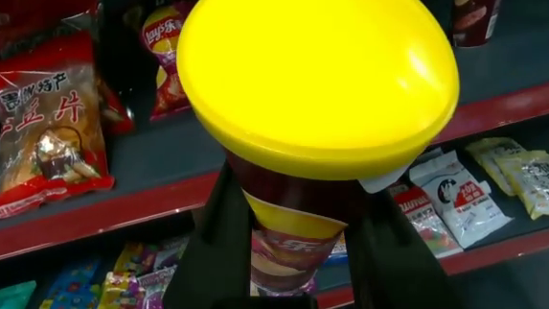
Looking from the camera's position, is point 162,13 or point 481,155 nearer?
point 162,13

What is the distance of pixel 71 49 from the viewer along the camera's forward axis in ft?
1.54

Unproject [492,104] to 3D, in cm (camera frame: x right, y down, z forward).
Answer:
(26.5, -6.1, 37.5)

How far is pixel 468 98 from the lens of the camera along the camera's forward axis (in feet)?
1.25

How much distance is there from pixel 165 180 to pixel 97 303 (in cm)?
53.9

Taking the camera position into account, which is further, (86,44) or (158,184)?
(86,44)

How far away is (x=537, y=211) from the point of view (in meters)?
0.69

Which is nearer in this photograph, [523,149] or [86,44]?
[86,44]

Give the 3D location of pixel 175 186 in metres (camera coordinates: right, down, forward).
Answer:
(-0.120, 0.040, 0.374)

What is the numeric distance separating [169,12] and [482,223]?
761mm

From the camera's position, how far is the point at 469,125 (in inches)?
14.98

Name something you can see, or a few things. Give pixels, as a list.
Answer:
- tall cardboard can [314,75]

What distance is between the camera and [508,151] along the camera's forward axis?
0.80m

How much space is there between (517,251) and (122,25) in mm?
923

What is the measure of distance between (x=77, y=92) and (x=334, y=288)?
1.954 feet

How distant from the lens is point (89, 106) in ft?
1.45

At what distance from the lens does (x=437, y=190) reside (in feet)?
2.39

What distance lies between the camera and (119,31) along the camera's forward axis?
534 mm
